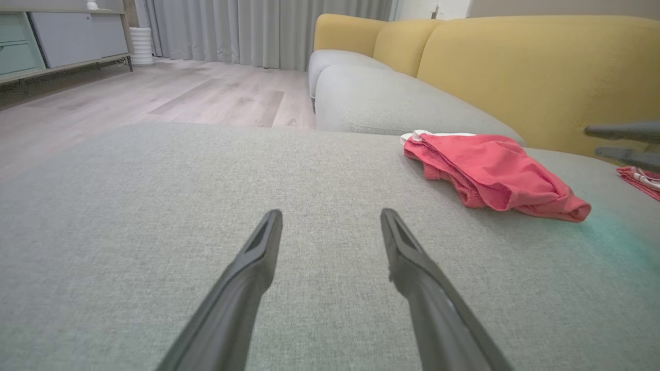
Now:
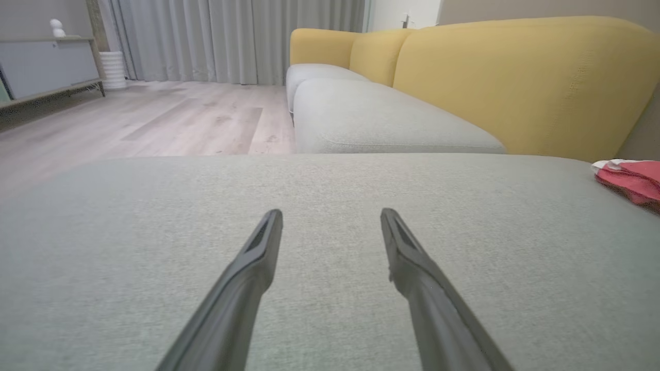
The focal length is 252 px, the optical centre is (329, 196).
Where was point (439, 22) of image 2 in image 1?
[470, 15]
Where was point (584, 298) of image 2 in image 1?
[585, 265]
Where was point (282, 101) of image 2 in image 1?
[304, 86]
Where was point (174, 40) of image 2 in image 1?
[201, 20]
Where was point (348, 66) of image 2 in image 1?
[372, 54]
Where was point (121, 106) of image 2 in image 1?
[148, 82]
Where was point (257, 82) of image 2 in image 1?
[279, 66]
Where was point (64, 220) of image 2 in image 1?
[124, 165]
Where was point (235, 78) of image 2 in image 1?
[258, 61]
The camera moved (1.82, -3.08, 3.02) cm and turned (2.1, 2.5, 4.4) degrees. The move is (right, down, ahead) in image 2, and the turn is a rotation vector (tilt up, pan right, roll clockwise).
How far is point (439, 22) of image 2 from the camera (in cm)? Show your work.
In image 1: (470, 15)
Lens distortion: too large to triangulate
Estimated depth ≈ 161.6 cm
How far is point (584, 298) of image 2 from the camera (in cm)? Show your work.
In image 1: (585, 265)
Lens distortion: too large to triangulate
Estimated depth ≈ 19.4 cm
